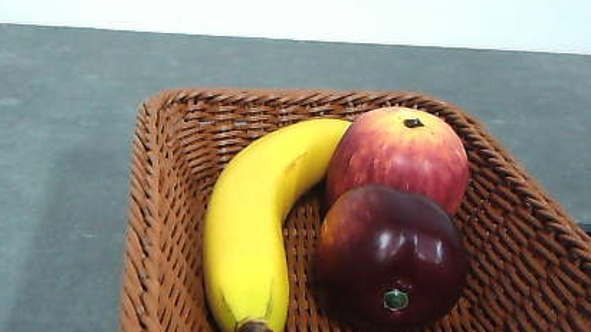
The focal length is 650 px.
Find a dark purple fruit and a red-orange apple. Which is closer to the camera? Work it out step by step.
Dark purple fruit: pixel (391, 256), depth ~ 27.2 cm
Red-orange apple: pixel (401, 148), depth ~ 32.0 cm
Compare the depths: 27.2 < 32.0
Closer to the camera: dark purple fruit
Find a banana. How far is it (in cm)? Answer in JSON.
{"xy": [258, 187], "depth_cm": 32.8}
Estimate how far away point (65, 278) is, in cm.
33.8
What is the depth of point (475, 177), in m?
0.35
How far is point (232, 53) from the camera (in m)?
0.66
